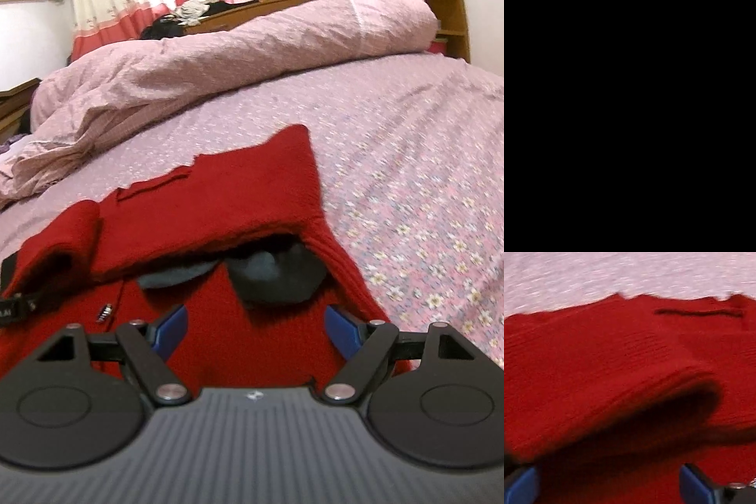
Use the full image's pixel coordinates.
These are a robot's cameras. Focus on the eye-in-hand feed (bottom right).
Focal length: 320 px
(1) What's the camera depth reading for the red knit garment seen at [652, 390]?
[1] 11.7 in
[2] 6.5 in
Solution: 2
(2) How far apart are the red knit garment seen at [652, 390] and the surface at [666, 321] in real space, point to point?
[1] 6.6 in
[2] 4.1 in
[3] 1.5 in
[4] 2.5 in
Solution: 1
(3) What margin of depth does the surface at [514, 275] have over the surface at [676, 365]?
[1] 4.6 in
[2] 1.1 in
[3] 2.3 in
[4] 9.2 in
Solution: 4
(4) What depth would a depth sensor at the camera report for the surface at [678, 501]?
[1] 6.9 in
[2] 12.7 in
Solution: 1
